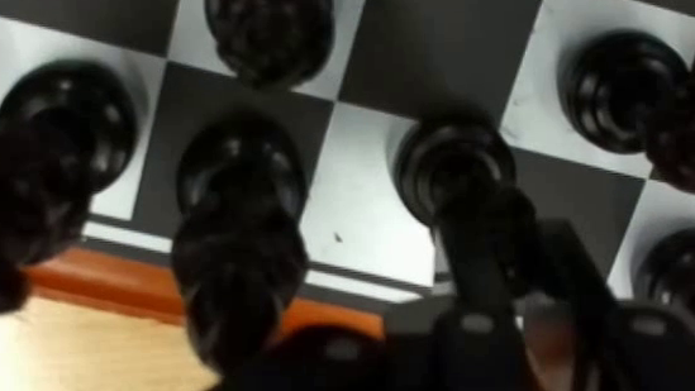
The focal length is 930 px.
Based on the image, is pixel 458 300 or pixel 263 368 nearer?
pixel 263 368

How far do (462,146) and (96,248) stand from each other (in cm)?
9.0

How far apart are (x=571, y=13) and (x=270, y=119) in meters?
0.07

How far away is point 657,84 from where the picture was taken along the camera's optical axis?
19.4 centimetres

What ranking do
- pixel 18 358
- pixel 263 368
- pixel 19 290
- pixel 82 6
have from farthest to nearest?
1. pixel 18 358
2. pixel 82 6
3. pixel 19 290
4. pixel 263 368

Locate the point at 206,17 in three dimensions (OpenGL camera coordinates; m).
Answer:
(-0.030, 0.038, -0.198)

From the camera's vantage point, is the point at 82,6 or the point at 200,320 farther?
the point at 82,6

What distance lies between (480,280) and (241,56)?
54 mm

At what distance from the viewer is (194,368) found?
25.3cm

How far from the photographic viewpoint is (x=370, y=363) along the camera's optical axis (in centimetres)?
11.7

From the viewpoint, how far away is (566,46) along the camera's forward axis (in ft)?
0.69

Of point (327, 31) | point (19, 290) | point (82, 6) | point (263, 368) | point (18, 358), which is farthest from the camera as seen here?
point (18, 358)

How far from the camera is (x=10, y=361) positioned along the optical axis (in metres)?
0.25

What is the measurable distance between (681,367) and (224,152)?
0.12m

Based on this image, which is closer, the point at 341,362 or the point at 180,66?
the point at 341,362

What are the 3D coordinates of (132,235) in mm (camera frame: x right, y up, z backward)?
(-51, -10, -220)

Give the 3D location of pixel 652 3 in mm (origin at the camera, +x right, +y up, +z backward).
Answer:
(69, 44, -209)

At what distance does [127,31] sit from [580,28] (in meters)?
0.10

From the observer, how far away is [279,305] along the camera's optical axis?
15.1 centimetres

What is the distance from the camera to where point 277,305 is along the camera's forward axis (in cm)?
15.1

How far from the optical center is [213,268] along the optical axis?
0.16 m

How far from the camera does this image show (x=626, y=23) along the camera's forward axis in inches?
8.29

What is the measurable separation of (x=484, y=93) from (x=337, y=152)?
1.44 inches
